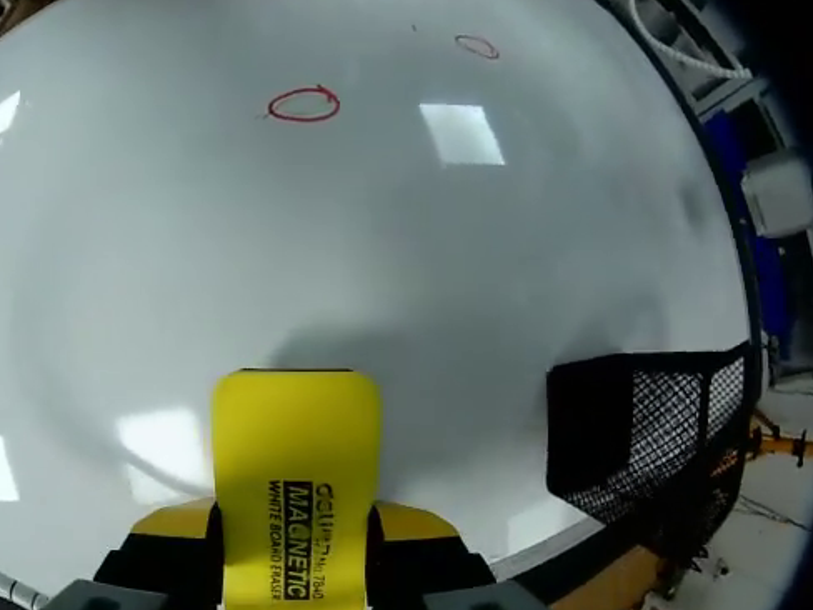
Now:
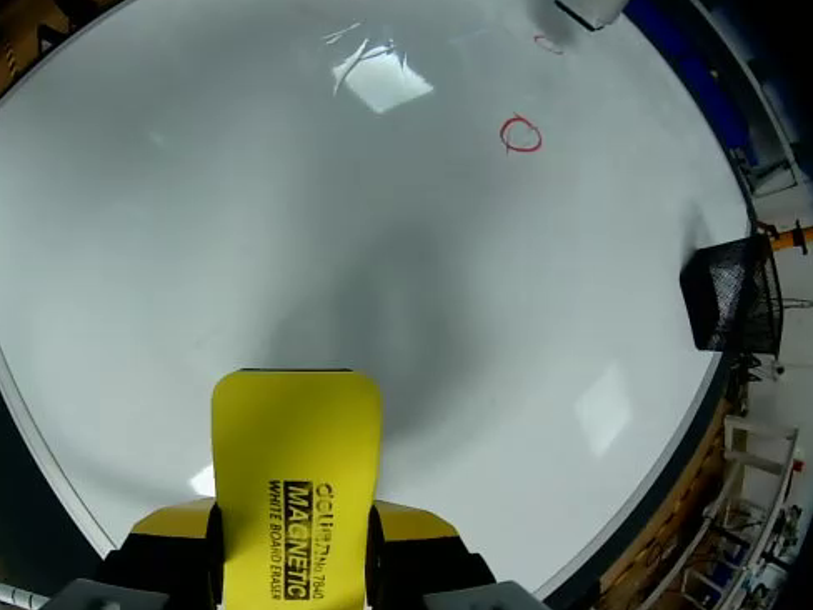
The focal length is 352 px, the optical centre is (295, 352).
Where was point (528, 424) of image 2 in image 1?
[125, 398]
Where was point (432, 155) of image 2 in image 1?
[173, 117]
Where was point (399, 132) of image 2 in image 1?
[162, 97]
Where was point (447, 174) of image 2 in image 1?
[172, 133]
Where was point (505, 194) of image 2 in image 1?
[222, 157]
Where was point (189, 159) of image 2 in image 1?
[43, 104]
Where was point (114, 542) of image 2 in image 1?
out of view
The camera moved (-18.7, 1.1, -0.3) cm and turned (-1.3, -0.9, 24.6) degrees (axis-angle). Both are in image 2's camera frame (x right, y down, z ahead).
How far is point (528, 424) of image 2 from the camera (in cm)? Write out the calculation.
Same point in image 1: (125, 398)
Lens distortion: too large to triangulate
Depth by eye ≈ 15.6 cm
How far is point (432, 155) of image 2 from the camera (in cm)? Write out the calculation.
Same point in image 1: (173, 117)
Lens distortion: too large to triangulate
Depth by eye ≈ 15.6 cm
